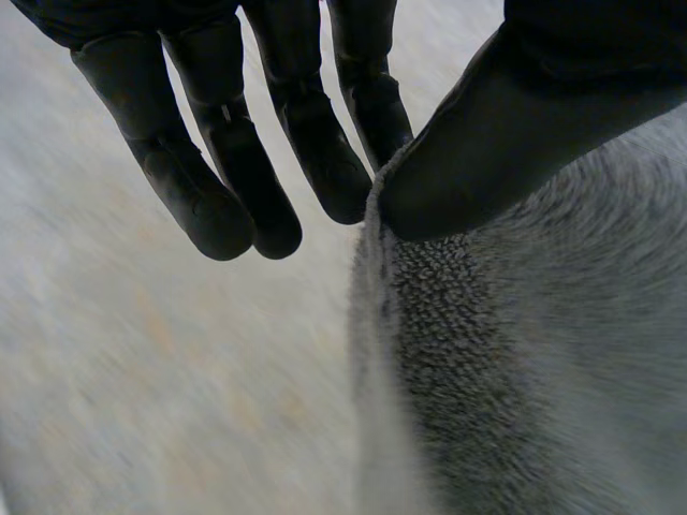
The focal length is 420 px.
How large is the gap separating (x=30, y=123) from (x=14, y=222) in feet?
0.610

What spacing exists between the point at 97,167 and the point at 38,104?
18.7cm

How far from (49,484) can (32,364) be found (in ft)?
0.488

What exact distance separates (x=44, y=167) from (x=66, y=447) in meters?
0.424

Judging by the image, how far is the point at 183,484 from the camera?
48.5cm

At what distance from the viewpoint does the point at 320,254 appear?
595 millimetres

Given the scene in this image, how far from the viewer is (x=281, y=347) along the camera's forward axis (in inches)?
21.41

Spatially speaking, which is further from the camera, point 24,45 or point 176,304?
point 24,45

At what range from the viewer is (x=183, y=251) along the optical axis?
59.4 cm

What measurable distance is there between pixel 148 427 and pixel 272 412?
0.150m

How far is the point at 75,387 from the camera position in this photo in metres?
0.525

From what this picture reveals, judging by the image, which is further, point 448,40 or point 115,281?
point 448,40

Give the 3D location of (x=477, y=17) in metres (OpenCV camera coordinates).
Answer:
(0.244, -0.449, 0.769)

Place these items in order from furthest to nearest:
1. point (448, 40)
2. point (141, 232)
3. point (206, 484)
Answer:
point (448, 40) > point (141, 232) > point (206, 484)

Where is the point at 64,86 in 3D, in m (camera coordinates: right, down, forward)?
(-0.480, -0.300, 0.717)

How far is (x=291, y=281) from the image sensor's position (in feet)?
1.895

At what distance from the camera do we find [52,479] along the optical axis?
487 mm

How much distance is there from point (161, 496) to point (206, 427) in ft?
0.282

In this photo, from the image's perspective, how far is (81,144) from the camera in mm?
669

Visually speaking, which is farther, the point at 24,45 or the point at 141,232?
the point at 24,45

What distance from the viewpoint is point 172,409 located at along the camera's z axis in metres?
0.515

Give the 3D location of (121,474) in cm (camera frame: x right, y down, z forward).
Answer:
(-26.0, 25.0, 48.8)

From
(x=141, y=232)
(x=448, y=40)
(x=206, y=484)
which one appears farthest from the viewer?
(x=448, y=40)
